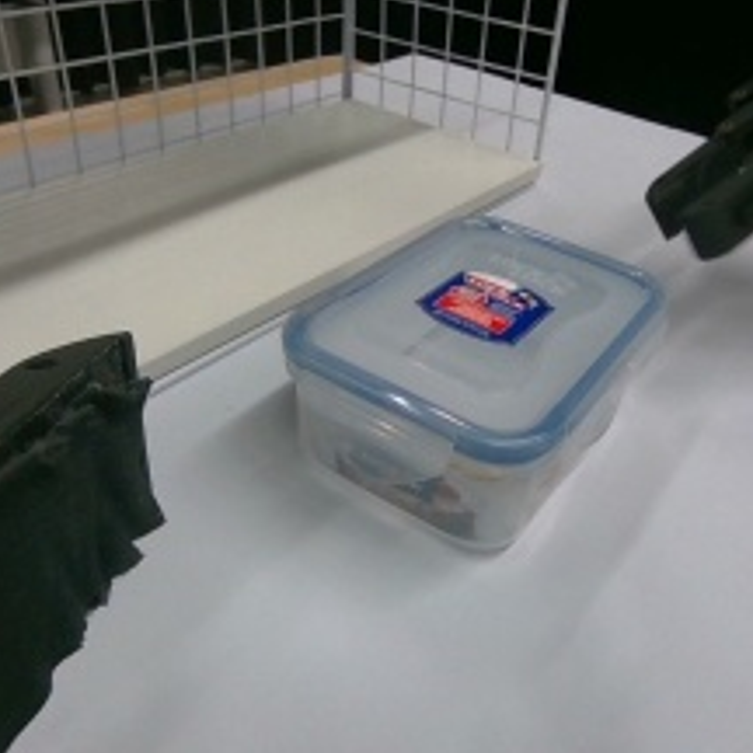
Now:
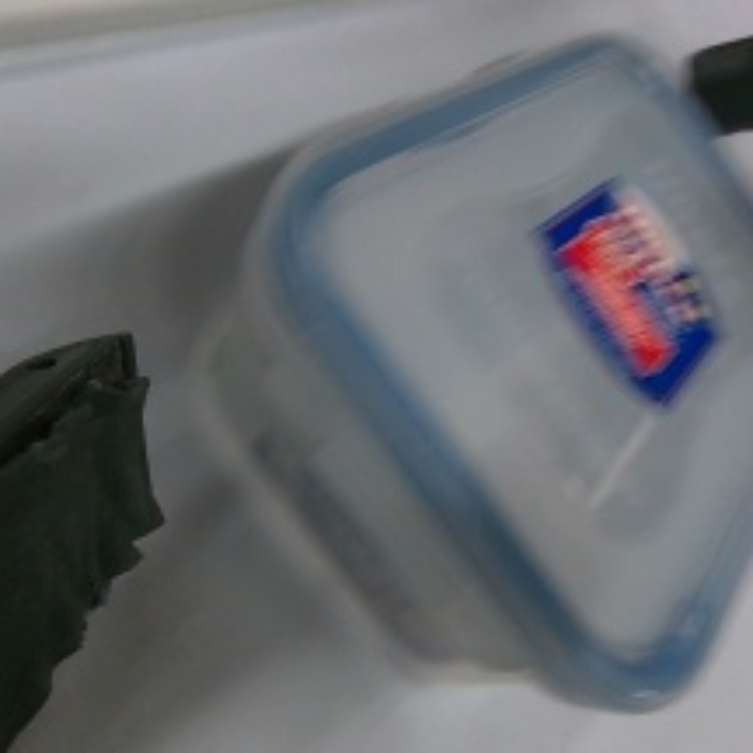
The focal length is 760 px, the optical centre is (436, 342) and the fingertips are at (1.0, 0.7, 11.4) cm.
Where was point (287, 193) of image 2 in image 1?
[289, 330]
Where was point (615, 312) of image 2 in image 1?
[474, 317]
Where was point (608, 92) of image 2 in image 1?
[460, 239]
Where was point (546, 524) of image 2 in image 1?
[449, 397]
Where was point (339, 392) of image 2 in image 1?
[331, 382]
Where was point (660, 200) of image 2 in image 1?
[494, 270]
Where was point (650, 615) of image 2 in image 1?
[530, 417]
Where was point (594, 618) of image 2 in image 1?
[493, 425]
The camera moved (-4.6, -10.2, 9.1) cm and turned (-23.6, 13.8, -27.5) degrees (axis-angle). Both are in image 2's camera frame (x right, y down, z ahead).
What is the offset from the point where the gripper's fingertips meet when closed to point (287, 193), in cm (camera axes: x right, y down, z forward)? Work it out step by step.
Same point in image 1: (289, 330)
Lens distortion: small
With the camera's turn undone = (289, 330) rotated by (23.6, -13.8, 27.5) degrees = (172, -143)
Disparity in y = -143 - 193 = -336 px
Pixels from centre = -143 - 342 = -485 px
Depth = (focal length · move down - pixels from centre · move ahead) / disparity = (760 · (-10.2) - (-485) · 9.1) / (-336) = (-7752 - (-4413.5)) / (-336) = -3338.5 / (-336) = 9.9 cm
Right of the camera = (x - centre x) · depth / focal length = (287 - 436) · 9.9 / 760 = -1.9 cm
Down from the camera = (y - centre y) · depth / focal length = (193 - 342) · 9.9 / 760 = -1.9 cm
From the fingertips = (right, down, depth) - fingertips = (-1.9, -1.9, 9.9) - (1.0, 0.7, 11.4) = (-2.9, -2.6, -1.5) cm
Between the fingers? no
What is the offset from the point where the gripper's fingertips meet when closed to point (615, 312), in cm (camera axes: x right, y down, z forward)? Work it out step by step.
Same point in image 1: (474, 317)
Lens distortion: small
With the camera's turn undone = (474, 317) rotated by (23.6, -13.8, 27.5) degrees = (378, -34)
Disparity in y = -34 - 312 = -346 px
Pixels from centre = -34 - 342 = -376 px
Depth = (focal length · move down - pixels from centre · move ahead) / disparity = (760 · (-10.2) - (-376) · 9.1) / (-346) = (-7752 - (-3421.6)) / (-346) = -4330.4 / (-346) = 12.5 cm
Right of the camera = (x - centre x) · depth / focal length = (615 - 436) · 12.5 / 760 = 2.9 cm
Down from the camera = (y - centre y) · depth / focal length = (312 - 342) · 12.5 / 760 = -0.5 cm
From the fingertips = (right, down, depth) - fingertips = (2.9, -0.5, 12.5) - (1.0, 0.7, 11.4) = (1.9, -1.2, 1.1) cm
Between the fingers? maybe
